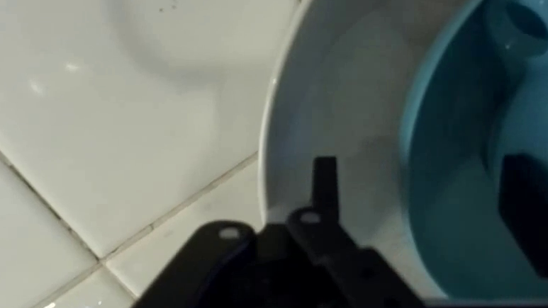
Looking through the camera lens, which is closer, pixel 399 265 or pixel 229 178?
pixel 229 178

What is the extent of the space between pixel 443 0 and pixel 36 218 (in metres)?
0.165

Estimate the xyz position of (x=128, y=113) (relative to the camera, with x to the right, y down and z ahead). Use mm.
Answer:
(-49, -14, 181)

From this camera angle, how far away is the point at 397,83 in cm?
20.0

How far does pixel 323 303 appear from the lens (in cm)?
10.2

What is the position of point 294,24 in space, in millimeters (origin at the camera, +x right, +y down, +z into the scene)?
(7, -40, 157)

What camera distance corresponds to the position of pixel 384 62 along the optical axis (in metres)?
0.193

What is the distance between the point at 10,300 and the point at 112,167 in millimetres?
57

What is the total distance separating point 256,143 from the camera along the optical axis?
19.9cm

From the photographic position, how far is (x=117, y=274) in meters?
0.199

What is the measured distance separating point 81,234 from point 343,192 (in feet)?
0.314

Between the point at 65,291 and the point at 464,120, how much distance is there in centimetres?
15.9

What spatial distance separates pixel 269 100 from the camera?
6.38 inches

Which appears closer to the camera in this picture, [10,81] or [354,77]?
[10,81]

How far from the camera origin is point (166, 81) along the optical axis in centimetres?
18.2

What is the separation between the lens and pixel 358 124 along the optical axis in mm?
198

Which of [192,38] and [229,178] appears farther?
[229,178]
